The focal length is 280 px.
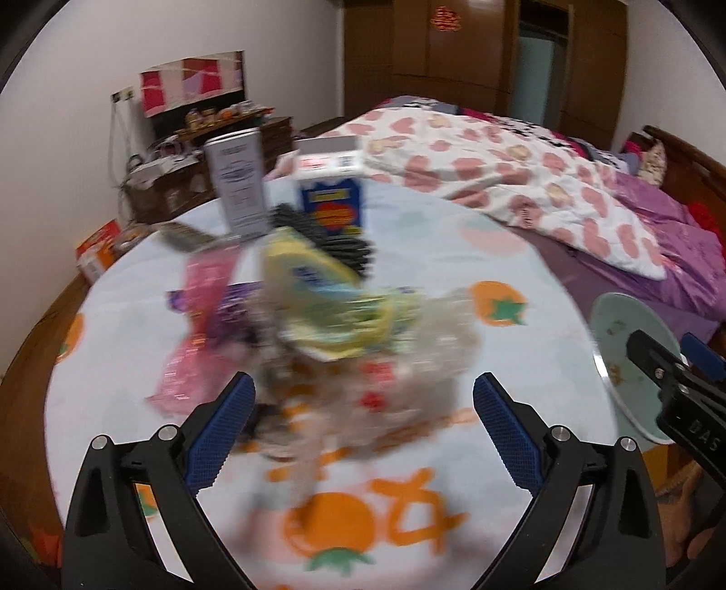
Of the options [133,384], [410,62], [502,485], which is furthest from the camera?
[410,62]

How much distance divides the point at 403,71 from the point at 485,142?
2.482m

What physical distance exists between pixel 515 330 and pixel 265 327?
7.72 inches

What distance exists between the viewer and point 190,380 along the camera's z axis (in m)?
0.145

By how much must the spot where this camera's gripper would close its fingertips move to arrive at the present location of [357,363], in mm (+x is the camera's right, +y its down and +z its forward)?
(-3, 2, 23)

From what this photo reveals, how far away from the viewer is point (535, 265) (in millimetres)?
269

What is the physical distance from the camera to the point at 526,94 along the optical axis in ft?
8.229

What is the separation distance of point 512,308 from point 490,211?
544mm

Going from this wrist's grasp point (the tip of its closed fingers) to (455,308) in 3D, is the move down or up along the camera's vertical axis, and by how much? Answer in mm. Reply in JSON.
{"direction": "up", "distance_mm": 29}

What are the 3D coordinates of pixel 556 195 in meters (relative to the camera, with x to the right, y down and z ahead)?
(0.569, -0.305, 0.643)

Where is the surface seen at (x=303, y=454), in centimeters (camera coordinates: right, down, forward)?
(-3.7, 9.7, 15.3)

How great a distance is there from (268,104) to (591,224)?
2.896 m

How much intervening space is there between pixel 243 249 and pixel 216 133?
188.2cm

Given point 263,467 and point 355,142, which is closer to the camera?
point 263,467

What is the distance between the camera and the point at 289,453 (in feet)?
0.500

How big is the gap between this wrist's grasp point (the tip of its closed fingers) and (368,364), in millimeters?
19

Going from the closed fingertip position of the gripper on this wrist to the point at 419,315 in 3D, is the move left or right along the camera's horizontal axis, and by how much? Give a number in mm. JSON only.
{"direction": "right", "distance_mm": 30}

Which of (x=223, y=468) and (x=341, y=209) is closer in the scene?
(x=223, y=468)

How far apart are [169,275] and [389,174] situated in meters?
0.668

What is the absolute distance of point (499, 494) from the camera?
0.125 meters

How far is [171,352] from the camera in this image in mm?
200

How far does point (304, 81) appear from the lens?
2.537m

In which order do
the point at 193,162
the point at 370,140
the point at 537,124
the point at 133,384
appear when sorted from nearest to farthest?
the point at 133,384, the point at 370,140, the point at 193,162, the point at 537,124

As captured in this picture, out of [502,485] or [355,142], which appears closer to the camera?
[502,485]

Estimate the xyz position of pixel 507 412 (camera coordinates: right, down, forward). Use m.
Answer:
(0.049, 0.039, 0.081)

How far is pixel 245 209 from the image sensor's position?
11.51 inches

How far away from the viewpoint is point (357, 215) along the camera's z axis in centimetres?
30.9
